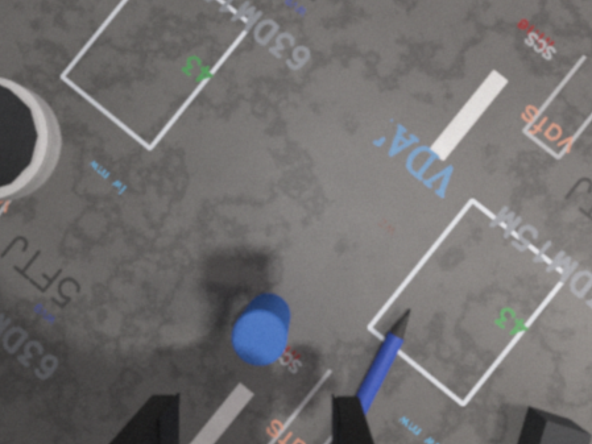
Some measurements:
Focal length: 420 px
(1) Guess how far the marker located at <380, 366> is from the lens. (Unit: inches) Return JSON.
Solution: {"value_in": 11.8}
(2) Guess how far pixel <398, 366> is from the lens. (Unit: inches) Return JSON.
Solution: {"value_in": 12.3}
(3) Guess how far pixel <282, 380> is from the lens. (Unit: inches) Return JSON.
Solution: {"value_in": 12.3}
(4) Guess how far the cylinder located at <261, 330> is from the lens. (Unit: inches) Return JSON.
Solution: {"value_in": 9.9}
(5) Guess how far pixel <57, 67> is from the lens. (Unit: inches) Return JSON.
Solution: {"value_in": 12.6}
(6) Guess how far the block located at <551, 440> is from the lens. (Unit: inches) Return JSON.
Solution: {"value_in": 11.3}
